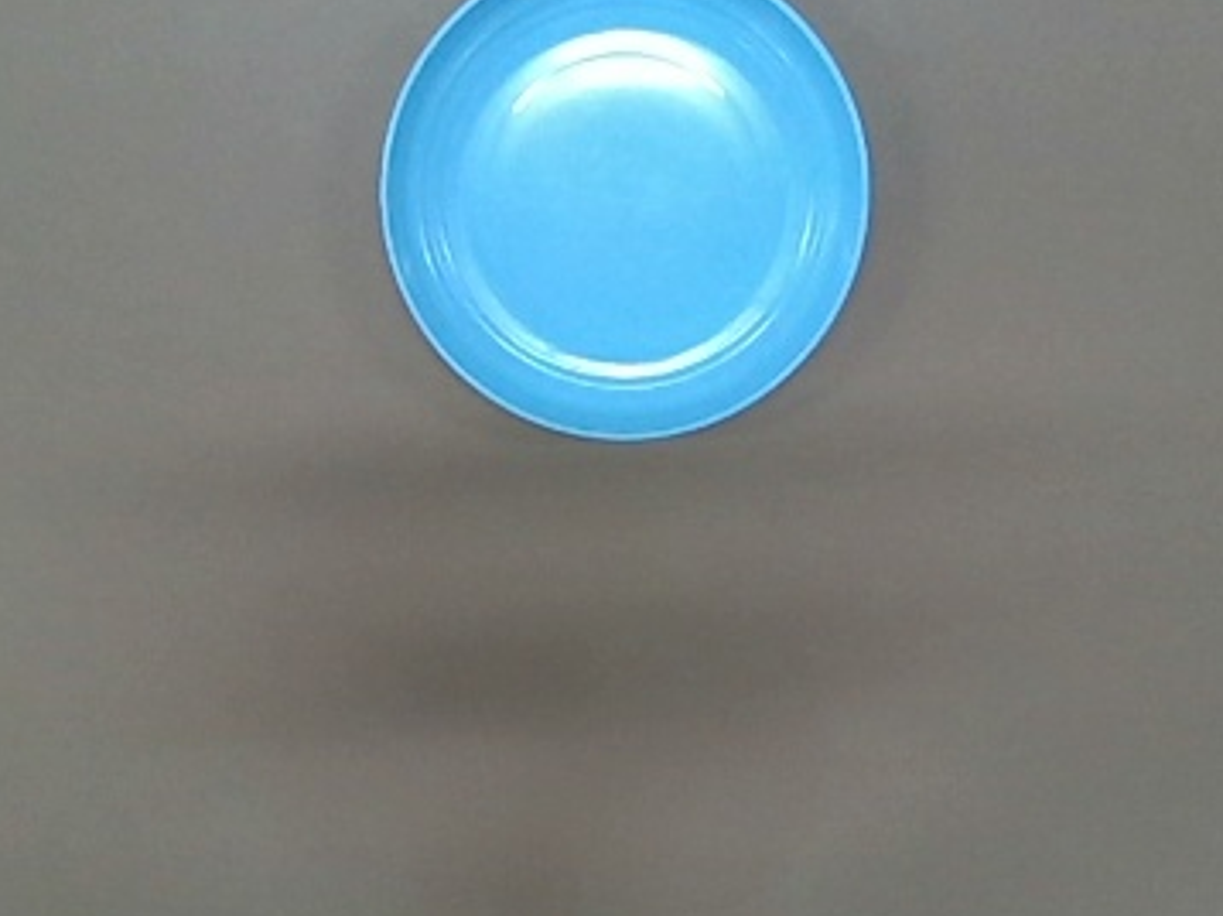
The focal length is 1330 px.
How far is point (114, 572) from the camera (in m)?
0.60
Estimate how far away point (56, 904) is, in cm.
64.8
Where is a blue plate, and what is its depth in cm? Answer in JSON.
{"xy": [630, 155], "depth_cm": 54.6}
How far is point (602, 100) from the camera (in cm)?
54.0
